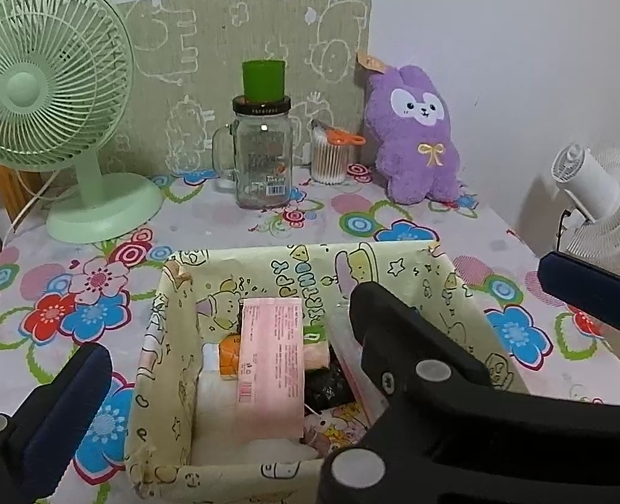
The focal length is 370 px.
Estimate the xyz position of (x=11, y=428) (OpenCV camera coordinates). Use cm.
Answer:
(-6.7, 4.3, 5.8)

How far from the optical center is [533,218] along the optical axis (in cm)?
82.1

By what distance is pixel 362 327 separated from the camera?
0.11 m

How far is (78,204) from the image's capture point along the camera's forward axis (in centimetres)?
43.5

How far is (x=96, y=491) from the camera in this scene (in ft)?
0.59

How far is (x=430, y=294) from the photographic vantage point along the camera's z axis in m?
0.26

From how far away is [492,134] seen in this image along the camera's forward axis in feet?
2.16

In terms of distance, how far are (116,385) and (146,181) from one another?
33.4 cm

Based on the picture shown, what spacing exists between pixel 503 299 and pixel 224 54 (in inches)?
19.33

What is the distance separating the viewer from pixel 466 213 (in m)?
0.51

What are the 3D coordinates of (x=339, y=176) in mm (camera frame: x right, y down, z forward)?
(45, -113, 554)

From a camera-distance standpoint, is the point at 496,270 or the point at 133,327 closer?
the point at 133,327

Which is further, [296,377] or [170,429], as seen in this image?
[296,377]

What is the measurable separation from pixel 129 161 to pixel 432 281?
0.50 metres

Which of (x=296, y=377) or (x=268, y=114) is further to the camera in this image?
(x=268, y=114)

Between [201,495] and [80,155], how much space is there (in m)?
0.36

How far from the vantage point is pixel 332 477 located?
0.154 feet
